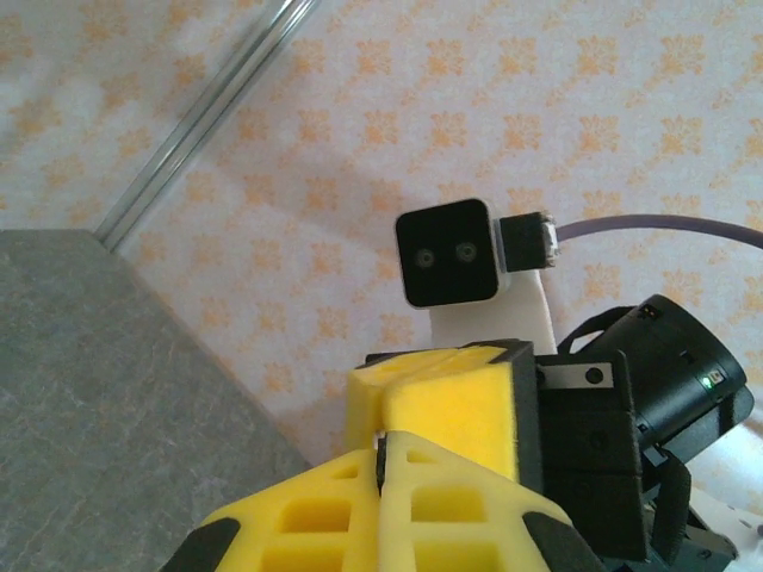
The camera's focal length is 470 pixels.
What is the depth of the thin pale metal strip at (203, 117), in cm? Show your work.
True size ≈ 3.9 cm
Edges: (192, 108), (215, 126)
Size in the image = √((215 - 192)² + (126 - 108)²) = 29 px
Distance from the camera = focal length · true size / size in the image = 470 · 3.9 / 29 = 63.2 cm
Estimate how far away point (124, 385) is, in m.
0.525
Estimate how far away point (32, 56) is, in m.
0.435
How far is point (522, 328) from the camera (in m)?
0.188
